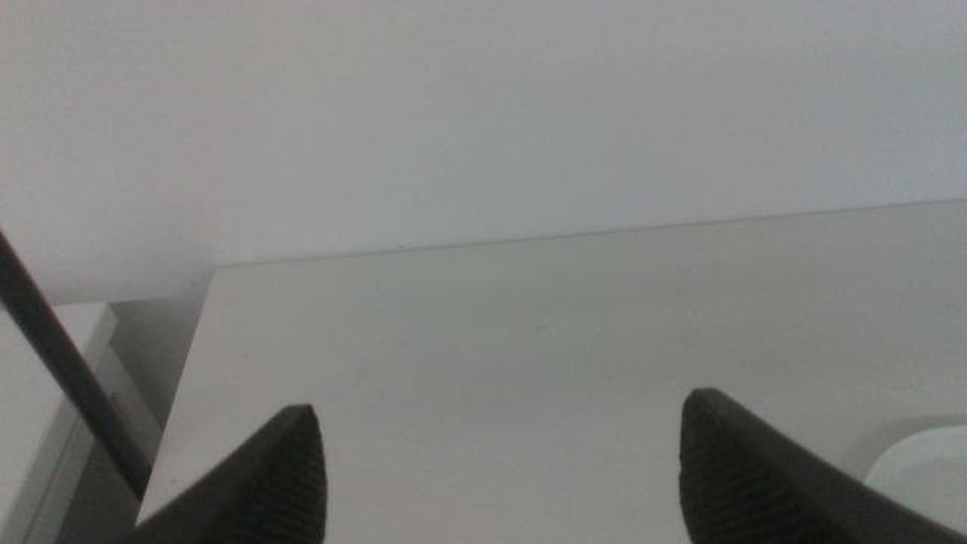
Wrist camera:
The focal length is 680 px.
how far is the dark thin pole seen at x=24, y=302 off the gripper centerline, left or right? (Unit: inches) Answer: Something like 9.4 inches left.
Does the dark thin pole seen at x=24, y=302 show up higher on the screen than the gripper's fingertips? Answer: Yes.
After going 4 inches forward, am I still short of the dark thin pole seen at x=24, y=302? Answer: yes
